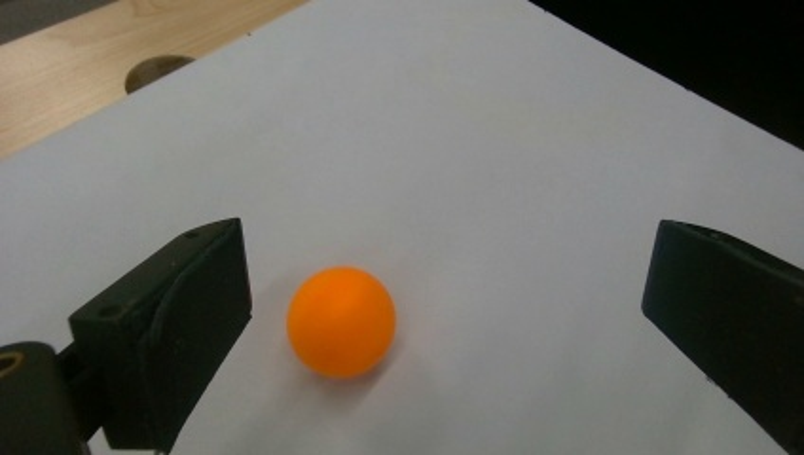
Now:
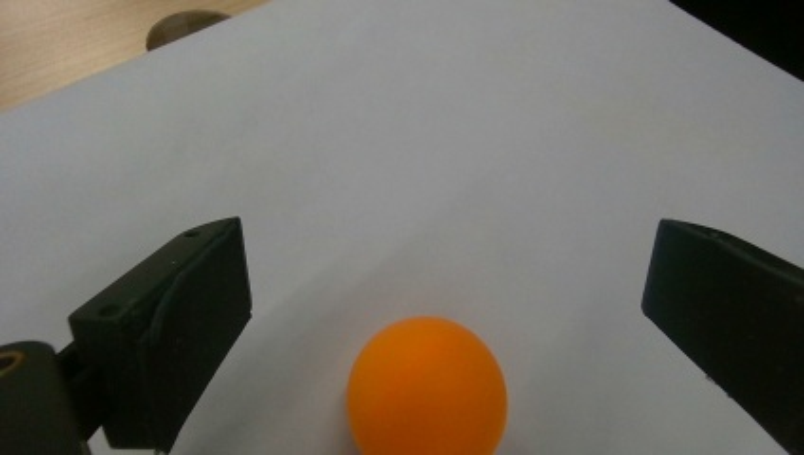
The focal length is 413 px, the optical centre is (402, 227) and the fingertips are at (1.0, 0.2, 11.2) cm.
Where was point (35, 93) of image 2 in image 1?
[38, 135]
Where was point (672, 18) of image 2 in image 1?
[563, 33]
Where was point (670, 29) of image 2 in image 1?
[561, 43]
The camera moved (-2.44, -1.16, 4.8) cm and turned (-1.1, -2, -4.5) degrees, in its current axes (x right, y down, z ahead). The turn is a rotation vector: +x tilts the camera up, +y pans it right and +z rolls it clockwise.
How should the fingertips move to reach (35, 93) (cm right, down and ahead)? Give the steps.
In image 1: (38, 135)
Lens distortion: small
Corrected for the turn = (38, 135) rotated by (1.1, 2, 4.5) degrees = (69, 102)
Parallax in x = 69 - 35 = 34 px
Pixels from centre = 69 - 402 = -333 px
Depth = (focal length * move right - pixels from centre * move ahead) / parallax = (413 * (-2.44) - (-333) * 4.8) / 34 = (-1007.72 - (-1598.4)) / 34 = 590.68 / 34 = 17.4 cm
Right of the camera = (x - centre x) * depth / focal length = (35 - 402) * 17.4 / 413 = -15.5 cm
Down from the camera = (y - centre y) * depth / focal length = (93 - 227) * 17.4 / 413 = -5.6 cm
From the fingertips = (right, down, depth) - fingertips = (-15.5, -5.6, 17.4) - (1.0, 0.2, 11.2) = (-16.5, -5.8, 6.2) cm
Between the fingers? no
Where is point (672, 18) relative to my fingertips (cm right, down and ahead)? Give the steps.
In image 1: (563, 33)
Lens distortion: small
Corrected for the turn = (563, 33) rotated by (1.1, 2, 4.5) degrees = (597, 34)
Parallax in x = 597 - 672 = -75 px
Pixels from centre = 597 - 402 = 195 px
Depth = (focal length * move right - pixels from centre * move ahead) / parallax = (413 * (-2.44) - 195 * 4.8) / (-75) = (-1007.72 - 936) / (-75) = -1943.72 / (-75) = 25.9 cm
Right of the camera: about 17.1 cm
Down from the camera: about -13.3 cm
From the fingertips = (right, down, depth) - fingertips = (17.1, -13.3, 25.9) - (1.0, 0.2, 11.2) = (16.1, -13.5, 14.7) cm
Between the fingers? no
